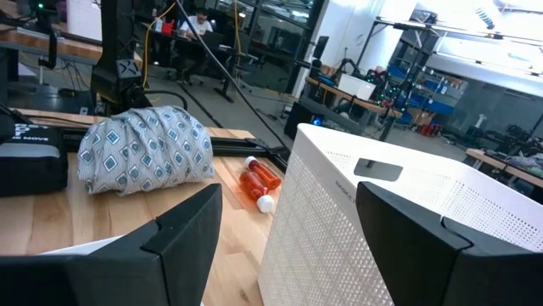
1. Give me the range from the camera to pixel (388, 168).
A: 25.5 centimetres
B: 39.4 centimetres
B: 39.4 centimetres
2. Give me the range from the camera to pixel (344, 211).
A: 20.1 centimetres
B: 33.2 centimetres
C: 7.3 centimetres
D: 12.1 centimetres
A: 20.1 centimetres
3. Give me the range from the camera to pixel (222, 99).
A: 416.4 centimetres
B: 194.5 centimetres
A: 416.4 centimetres
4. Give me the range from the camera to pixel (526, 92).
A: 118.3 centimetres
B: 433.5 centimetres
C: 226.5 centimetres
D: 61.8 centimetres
B: 433.5 centimetres
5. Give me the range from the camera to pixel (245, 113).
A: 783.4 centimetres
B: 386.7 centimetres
B: 386.7 centimetres
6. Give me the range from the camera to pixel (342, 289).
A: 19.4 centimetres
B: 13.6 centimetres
A: 19.4 centimetres
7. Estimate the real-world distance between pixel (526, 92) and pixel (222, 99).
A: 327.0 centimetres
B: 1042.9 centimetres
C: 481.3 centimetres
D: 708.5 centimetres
C: 481.3 centimetres
